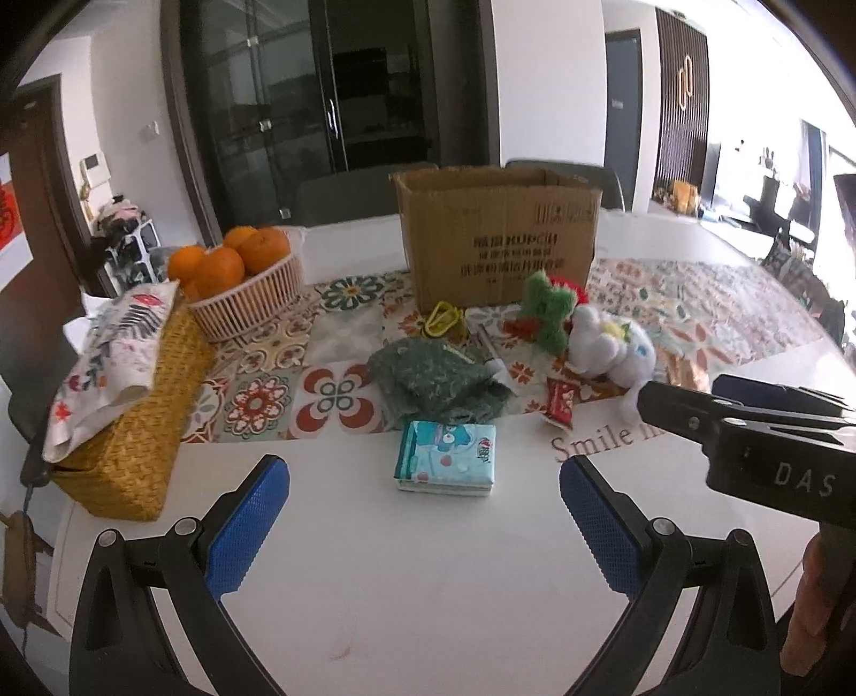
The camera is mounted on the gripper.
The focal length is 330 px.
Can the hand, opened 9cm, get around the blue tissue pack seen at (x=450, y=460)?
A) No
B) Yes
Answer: B
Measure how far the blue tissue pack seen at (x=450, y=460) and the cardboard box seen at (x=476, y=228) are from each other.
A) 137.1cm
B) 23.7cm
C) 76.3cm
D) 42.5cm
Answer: B
